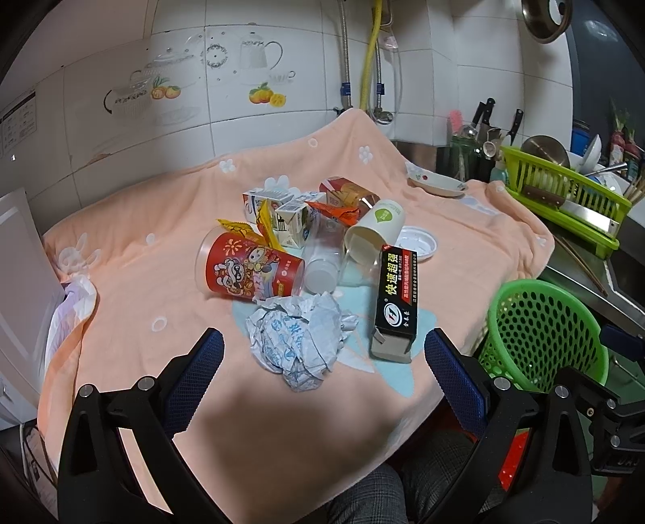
Give a pixel on the peach towel, and its distance along the optical axis in mm. (x=141, y=302), 296 millimeters
At which pixel can you see a crumpled paper, and how far away, in mm? (x=300, y=336), 192 millimeters
